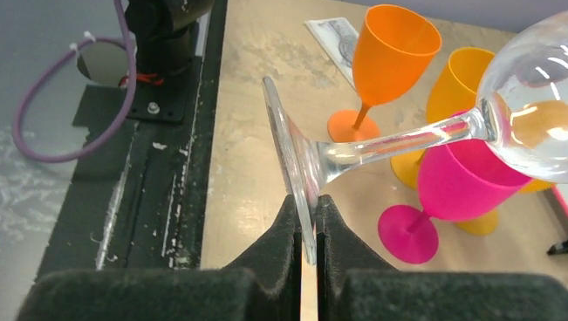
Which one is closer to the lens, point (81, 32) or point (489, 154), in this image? I'd say point (489, 154).
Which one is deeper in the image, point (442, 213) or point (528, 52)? Point (442, 213) is further away.
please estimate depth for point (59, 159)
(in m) The depth is 0.399 meters.
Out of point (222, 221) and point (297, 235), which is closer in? Point (297, 235) is in front.
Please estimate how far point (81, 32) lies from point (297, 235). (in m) Looks like 0.538 meters.
